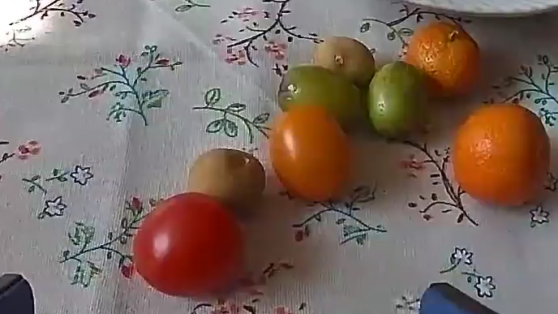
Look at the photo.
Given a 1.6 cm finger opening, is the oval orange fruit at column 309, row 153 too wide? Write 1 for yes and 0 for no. 1
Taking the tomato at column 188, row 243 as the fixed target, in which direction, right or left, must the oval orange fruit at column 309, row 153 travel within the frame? left
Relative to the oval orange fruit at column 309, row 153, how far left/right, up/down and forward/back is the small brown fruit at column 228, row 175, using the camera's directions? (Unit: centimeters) left 3.0, then down 0.8, then back 0.3
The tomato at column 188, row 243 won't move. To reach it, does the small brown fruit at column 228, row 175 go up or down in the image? down
